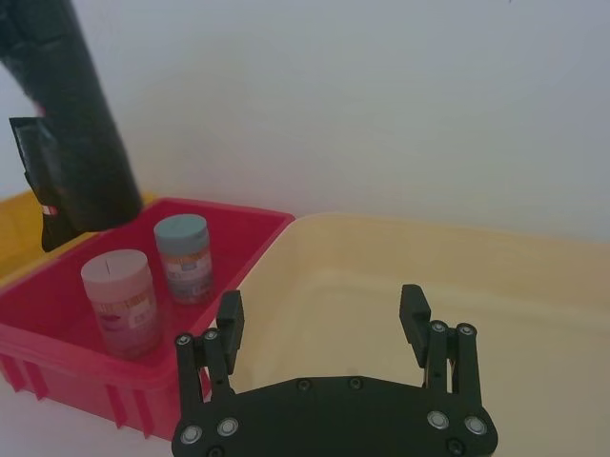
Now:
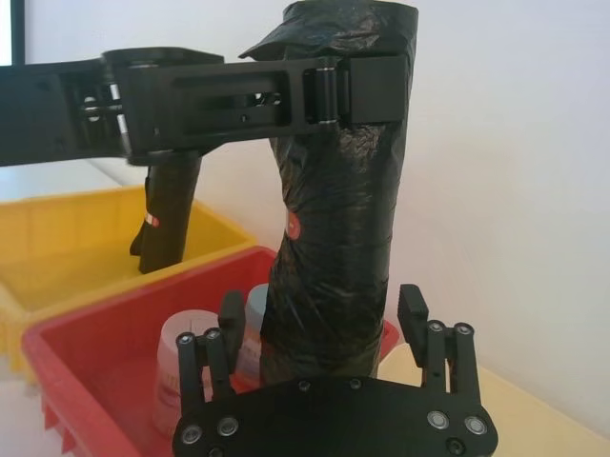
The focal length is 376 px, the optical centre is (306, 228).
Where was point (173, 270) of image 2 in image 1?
[82, 238]
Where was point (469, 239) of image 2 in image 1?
[318, 120]
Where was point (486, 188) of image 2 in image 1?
[312, 73]
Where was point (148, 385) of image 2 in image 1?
[98, 333]
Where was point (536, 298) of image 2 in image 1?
[380, 146]
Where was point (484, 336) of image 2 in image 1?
[361, 194]
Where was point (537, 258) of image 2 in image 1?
[368, 114]
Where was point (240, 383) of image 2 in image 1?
[180, 305]
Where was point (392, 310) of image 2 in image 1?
[289, 207]
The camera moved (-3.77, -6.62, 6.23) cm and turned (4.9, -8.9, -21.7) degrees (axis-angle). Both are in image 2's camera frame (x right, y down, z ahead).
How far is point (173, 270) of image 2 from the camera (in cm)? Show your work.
Same point in image 1: (82, 238)
Lens distortion: small
With the camera's turn undone = (82, 238) rotated by (-4.9, 8.9, 21.7) degrees = (160, 201)
Shift in y = 201 − 270 = -69 px
Pixels from centre = 201 − 228 = -27 px
Depth = (focal length × move down − pixels from centre × move ahead) / shift = (376 × (-6.62) − (-27) × 6.23) / (-69) = (-2489.12 − (-168.21)) / (-69) = -2320.91 / (-69) = 33.6 cm
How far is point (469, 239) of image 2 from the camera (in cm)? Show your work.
Same point in image 1: (318, 120)
Lens distortion: small
With the camera's turn undone = (318, 120) rotated by (-4.9, 8.9, 21.7) degrees = (409, 174)
Shift in y = 174 − 239 = -65 px
Pixels from centre = 174 − 228 = -54 px
Depth = (focal length × move down − pixels from centre × move ahead) / shift = (376 × (-6.62) − (-54) × 6.23) / (-65) = (-2489.12 − (-336.42)) / (-65) = -2152.7 / (-65) = 33.1 cm
